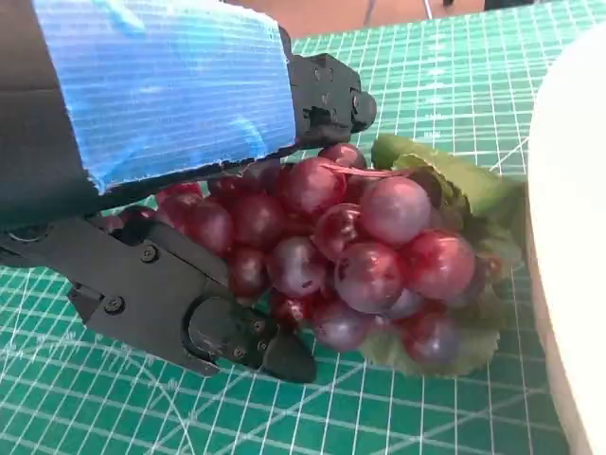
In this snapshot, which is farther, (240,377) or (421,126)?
(421,126)

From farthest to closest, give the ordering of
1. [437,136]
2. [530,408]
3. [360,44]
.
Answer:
[360,44]
[437,136]
[530,408]

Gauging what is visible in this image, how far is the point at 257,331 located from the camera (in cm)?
10.2

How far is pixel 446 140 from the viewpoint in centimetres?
21.3

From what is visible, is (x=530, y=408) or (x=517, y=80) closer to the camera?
(x=530, y=408)

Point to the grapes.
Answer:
[350,250]

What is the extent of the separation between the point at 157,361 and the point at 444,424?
117mm

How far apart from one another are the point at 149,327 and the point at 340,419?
7.9 centimetres

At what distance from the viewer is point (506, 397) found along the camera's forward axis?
0.400 ft

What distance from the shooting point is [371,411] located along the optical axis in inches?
5.06

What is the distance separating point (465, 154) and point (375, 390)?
0.136m

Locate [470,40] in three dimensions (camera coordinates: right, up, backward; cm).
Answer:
(12.9, 14.5, -28.1)

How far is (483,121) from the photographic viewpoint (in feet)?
0.711

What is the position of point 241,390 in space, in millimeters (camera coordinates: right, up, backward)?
(-23, -62, -144)

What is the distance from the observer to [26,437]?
6.00 inches

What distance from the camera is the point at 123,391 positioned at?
0.155m

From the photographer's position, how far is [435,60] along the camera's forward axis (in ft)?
0.898

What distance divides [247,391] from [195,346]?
62 millimetres
